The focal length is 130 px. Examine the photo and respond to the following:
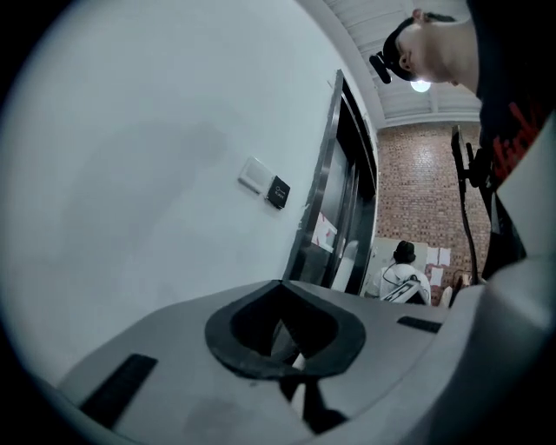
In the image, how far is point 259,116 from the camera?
36.5cm

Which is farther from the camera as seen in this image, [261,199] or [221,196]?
[261,199]

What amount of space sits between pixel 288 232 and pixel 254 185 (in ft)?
0.711

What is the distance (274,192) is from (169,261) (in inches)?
13.72

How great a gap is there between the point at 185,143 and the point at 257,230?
301 millimetres

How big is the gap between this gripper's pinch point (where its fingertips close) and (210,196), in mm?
277

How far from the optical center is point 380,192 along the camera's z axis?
2.317 meters

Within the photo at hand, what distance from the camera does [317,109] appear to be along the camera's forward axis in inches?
23.94

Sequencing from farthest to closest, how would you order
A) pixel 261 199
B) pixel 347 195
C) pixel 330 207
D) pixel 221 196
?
1. pixel 347 195
2. pixel 330 207
3. pixel 261 199
4. pixel 221 196

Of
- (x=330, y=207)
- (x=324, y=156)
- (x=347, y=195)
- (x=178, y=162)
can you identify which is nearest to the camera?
(x=178, y=162)

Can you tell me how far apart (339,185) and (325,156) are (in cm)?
73.5

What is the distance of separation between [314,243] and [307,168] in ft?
1.941

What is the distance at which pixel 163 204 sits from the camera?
0.734 ft

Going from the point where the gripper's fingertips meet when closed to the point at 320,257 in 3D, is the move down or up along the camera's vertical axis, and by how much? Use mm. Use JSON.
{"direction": "down", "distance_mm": 246}

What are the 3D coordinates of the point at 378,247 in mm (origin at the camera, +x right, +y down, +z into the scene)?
(1830, 468, 2030)

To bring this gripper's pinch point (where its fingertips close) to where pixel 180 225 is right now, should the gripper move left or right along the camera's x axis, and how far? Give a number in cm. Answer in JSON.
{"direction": "left", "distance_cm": 22.4}

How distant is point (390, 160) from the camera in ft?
7.437

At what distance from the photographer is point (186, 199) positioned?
0.256 m

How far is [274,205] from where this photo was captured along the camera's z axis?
43.8cm

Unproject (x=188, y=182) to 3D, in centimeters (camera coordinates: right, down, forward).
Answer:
(-20.2, -8.9, 25.6)

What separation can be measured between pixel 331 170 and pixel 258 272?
1.046 metres

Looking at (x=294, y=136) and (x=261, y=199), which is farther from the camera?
(x=294, y=136)

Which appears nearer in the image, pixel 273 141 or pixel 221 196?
pixel 221 196

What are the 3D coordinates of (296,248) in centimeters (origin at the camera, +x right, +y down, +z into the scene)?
(7.2, 10.2, 49.3)

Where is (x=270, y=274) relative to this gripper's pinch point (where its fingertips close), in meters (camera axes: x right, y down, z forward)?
(-0.034, 0.132, 0.332)

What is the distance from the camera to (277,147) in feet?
1.407

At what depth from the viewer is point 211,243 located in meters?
0.304
